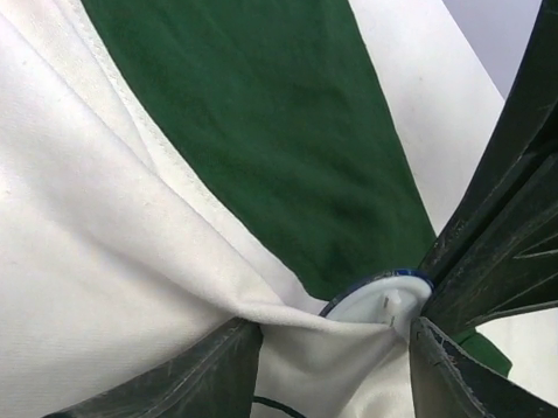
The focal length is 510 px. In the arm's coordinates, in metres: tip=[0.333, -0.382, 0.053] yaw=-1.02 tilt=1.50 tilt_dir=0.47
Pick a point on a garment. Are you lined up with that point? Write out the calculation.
Garment: pixel (65, 250)
Spot straight below the gripper: (327, 326)
Error right in the picture ≈ -0.066 m
Error up in the picture ≈ 0.007 m
Picture right, in the arm's axes = (cos(yaw), sin(yaw)) = (cos(-1.02), sin(-1.02)) = (0.523, -0.852)
Picture up, in the arm's axes = (-sin(yaw), cos(yaw)) = (0.852, 0.523)
Move = error right * picture right + error up * picture up = -0.066 * (0.523, -0.852) + 0.007 * (0.852, 0.523) = (-0.029, 0.060) m
New position = tip + move = (0.333, -0.382) + (-0.029, 0.060) = (0.304, -0.322) m
Distance to move = sqrt((-0.029)^2 + 0.060^2) = 0.067 m
Lined up (within 0.02 m)? 0.067 >= 0.02, so no
